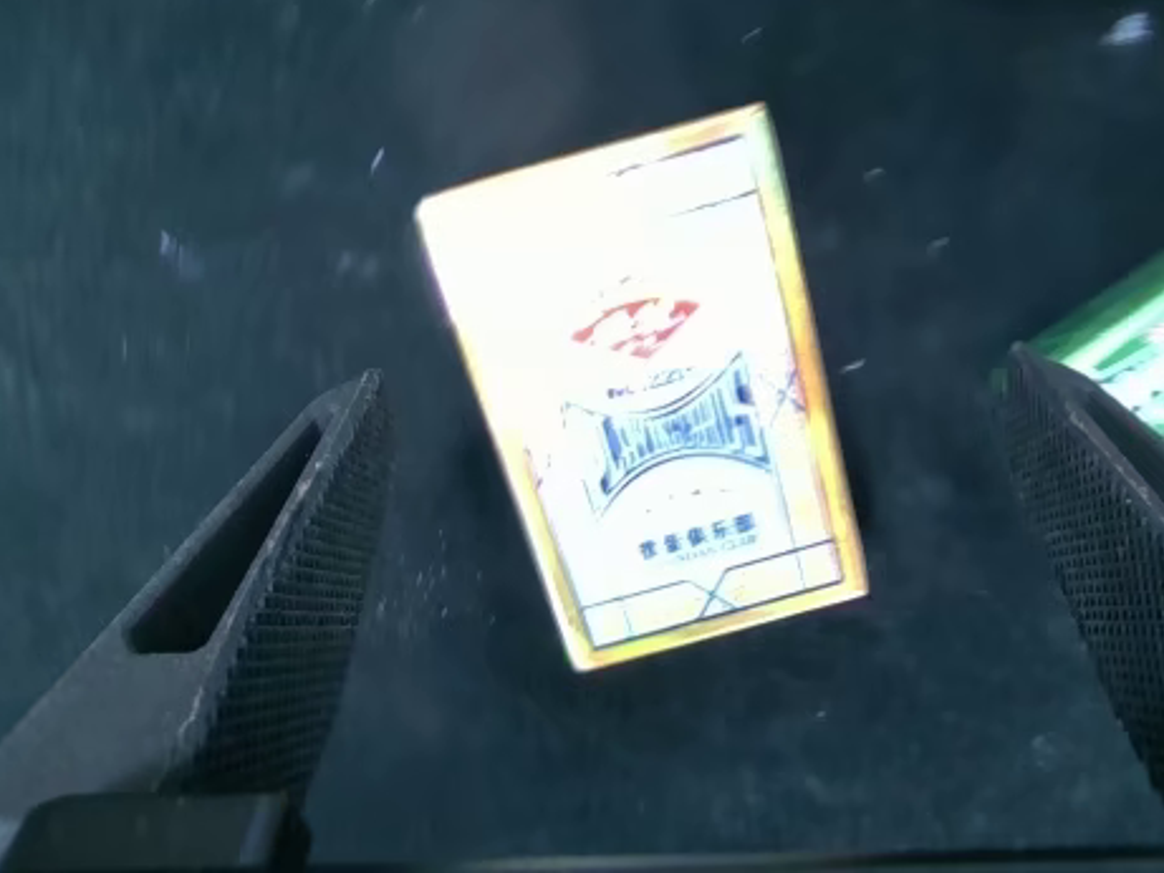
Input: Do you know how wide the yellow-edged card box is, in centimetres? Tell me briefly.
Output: Close to 6.2 cm.
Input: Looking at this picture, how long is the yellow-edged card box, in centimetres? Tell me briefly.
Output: I'd guess 9.5 cm.
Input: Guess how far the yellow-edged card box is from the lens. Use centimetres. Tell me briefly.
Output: That's 14.9 cm.
